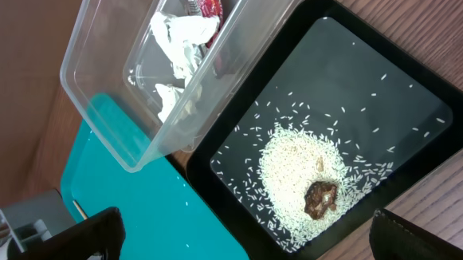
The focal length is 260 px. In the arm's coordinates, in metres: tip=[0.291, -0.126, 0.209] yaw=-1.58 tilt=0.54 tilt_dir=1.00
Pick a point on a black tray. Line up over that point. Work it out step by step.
Black tray: pixel (433, 100)
Going straight down, the gripper lands at: (335, 133)
Error right in the image ≈ 0.086 m
Error up in the image ≈ 0.039 m
Image right, in the arm's axes = (cos(yaw), sin(yaw)) = (cos(-1.58), sin(-1.58)) = (-0.009, -1.000)
Image up, in the arm's axes = (-sin(yaw), cos(yaw)) = (1.000, -0.009)
Move = error right * image right + error up * image up = 0.086 * (-0.009, -1.000) + 0.039 * (1.000, -0.009) = (0.038, -0.086) m
Goal = tip + move = (0.291, -0.126) + (0.038, -0.086) = (0.329, -0.212) m
Distance to move = sqrt(0.038^2 + (-0.086)^2) = 0.094 m
Lined up to begin with (within 0.02 m)? 0.094 >= 0.02, so no
